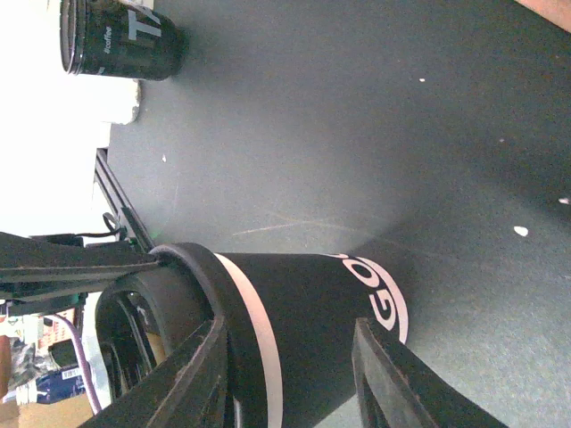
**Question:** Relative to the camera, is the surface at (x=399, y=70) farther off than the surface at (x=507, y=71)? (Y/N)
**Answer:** Y

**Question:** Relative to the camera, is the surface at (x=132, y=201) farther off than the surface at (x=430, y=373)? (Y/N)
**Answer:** Y

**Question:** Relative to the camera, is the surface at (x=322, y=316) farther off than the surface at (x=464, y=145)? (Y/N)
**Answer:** N

